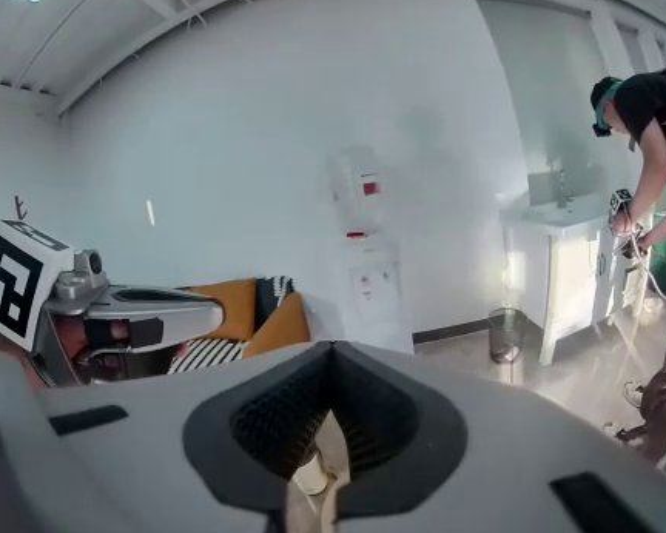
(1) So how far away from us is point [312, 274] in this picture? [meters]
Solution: 1.35
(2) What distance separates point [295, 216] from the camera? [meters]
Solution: 1.26
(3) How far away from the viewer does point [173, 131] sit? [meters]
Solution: 1.19
